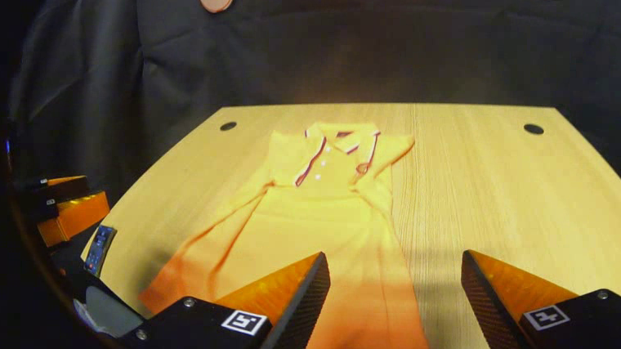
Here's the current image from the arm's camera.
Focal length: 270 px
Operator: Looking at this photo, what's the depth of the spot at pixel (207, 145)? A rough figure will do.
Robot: 67 cm.
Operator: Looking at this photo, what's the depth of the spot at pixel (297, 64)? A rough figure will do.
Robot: 68 cm.
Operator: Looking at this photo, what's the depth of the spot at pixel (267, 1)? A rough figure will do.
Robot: 55 cm.
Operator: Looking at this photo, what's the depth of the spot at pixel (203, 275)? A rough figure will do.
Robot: 31 cm.
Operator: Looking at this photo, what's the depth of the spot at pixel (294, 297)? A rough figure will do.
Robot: 11 cm.
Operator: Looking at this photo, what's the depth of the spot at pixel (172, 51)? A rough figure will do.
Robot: 76 cm.
